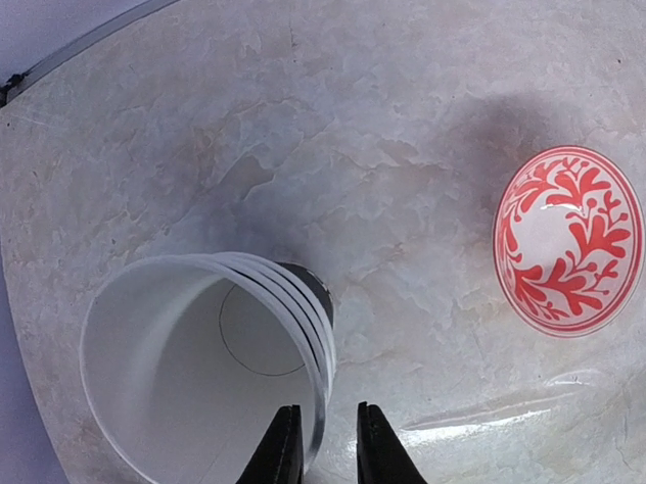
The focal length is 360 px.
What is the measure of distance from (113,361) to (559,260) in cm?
26.8

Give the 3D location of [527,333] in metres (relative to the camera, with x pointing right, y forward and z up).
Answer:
(0.153, 0.235, -0.068)

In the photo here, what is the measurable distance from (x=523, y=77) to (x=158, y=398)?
0.32 metres

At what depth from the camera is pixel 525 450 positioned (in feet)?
0.77

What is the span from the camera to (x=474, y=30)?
0.774 feet

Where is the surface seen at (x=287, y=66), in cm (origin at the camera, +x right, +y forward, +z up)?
(-2.7, 25.7, 13.6)

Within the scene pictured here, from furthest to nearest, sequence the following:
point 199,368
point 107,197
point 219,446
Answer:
1. point 107,197
2. point 199,368
3. point 219,446

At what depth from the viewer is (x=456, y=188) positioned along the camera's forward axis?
241 mm

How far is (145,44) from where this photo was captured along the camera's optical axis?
10.85 inches

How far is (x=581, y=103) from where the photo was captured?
225mm

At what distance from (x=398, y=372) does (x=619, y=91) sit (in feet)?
1.00

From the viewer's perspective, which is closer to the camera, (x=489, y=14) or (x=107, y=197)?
(x=489, y=14)

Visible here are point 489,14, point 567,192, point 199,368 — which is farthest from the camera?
point 489,14

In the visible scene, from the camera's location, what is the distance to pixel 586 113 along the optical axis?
0.736 feet

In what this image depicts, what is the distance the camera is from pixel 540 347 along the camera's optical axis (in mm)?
233

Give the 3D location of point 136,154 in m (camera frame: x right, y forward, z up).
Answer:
(-0.160, 0.276, 0.075)

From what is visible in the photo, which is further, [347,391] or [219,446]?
[347,391]

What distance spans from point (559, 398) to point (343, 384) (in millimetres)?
179

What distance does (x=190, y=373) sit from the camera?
0.522 feet

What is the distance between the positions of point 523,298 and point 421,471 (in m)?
0.16

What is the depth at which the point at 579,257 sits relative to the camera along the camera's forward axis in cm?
21.1

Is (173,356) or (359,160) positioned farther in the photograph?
(359,160)

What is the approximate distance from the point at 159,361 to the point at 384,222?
170 millimetres
